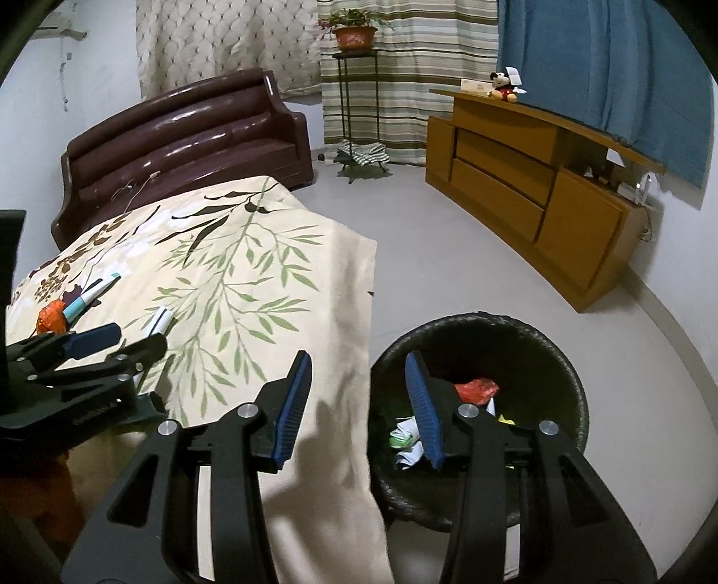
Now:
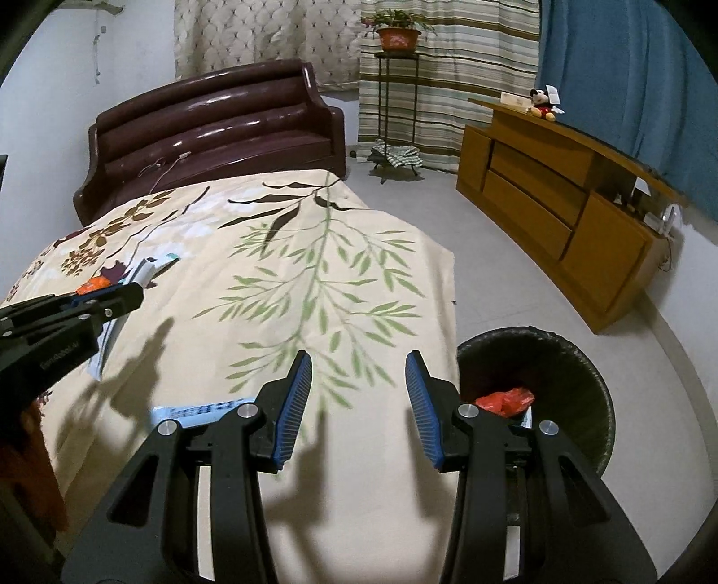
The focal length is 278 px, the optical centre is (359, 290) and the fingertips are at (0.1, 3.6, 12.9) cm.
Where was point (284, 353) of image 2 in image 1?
[183, 354]
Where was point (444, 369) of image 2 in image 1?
[330, 364]
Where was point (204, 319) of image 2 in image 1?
[131, 329]
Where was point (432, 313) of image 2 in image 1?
[325, 306]
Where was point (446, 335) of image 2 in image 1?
[348, 328]
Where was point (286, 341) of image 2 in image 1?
[185, 343]
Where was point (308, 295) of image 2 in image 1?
[211, 299]
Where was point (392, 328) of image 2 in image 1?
[275, 324]
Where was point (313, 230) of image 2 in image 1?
[231, 236]
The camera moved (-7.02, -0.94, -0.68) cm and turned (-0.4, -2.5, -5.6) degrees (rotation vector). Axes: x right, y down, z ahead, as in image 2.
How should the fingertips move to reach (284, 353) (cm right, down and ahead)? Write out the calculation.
Match in image 1: (183, 354)
Lens distortion: too large to triangulate
Depth by eye ≈ 17.3 cm
Right of the camera ≈ -4.9 cm
Down from the camera ≈ 4.1 cm
From the fingertips = (right, down, depth) - fingertips = (-4.9, 4.1, 17.3) - (0.1, 3.6, 12.9) = (-5.0, 0.5, 4.4) cm
Between the fingers? no
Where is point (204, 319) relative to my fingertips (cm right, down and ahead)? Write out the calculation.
Match in image 1: (131, 329)
Lens distortion: too large to triangulate
Depth by eye ≈ 19.2 cm
Right of the camera ≈ -12.1 cm
Down from the camera ≈ 2.3 cm
From the fingertips = (right, down, depth) - fingertips = (-12.1, 2.3, 19.2) - (0.1, 3.6, 12.9) = (-12.2, -1.3, 6.3) cm
Between the fingers? no
